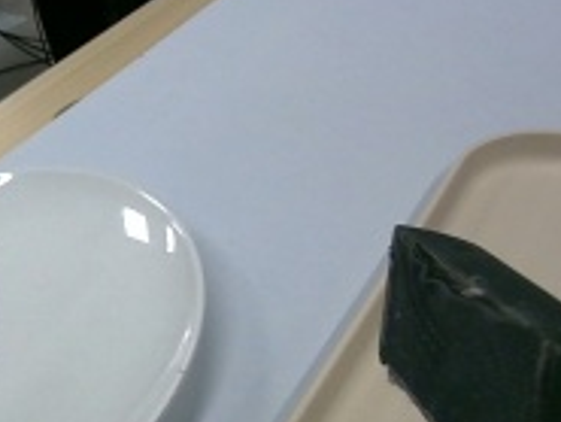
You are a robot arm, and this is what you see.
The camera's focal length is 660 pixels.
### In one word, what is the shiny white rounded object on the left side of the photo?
Plate

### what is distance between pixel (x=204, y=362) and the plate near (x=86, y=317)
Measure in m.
0.056

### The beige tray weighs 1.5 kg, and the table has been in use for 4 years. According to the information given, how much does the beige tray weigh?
1.5 kg

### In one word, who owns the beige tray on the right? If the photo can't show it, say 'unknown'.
Unknown

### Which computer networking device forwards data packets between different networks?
A router

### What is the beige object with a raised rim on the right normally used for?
Carrying or holding items

